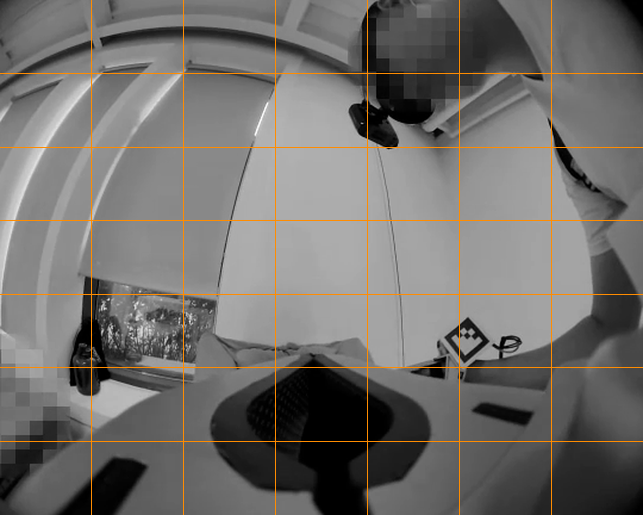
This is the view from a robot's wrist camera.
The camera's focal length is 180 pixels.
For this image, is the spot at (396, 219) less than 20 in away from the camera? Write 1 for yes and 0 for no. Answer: 0
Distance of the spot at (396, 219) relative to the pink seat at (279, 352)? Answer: Estimated: 35.6 in.
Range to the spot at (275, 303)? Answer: Depth: 25.3 in.
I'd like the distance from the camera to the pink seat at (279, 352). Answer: Somewhere near 22.3 in.
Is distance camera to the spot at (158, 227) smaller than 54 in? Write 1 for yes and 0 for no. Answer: 1
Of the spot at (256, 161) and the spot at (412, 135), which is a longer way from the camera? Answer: The more distant is the spot at (412, 135).
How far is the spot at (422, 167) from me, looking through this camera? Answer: Estimated at 50.3 in.
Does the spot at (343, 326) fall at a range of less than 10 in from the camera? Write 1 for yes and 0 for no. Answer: 0
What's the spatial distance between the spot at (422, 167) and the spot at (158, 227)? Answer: Somewhere around 70.8 in.
